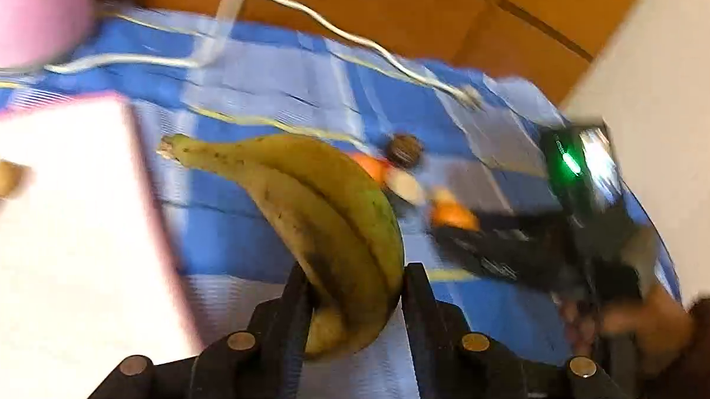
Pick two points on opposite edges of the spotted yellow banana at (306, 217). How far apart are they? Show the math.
Physical size ≈ 7.3 cm
Edges: (250, 138), (384, 327)
Apparent size = √((384 - 250)² + (327 - 138)²) = 232 px
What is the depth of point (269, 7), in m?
0.463
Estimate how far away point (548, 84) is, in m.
0.726
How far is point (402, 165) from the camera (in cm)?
35.6
